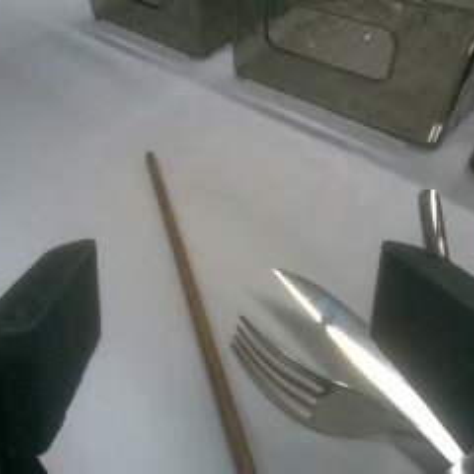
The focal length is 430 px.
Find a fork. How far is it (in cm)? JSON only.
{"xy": [318, 399], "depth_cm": 16.2}
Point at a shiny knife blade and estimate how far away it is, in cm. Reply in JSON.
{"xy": [346, 330], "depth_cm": 17.8}
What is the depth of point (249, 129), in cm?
27.3
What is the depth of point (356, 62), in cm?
23.7
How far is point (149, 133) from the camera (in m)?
0.28
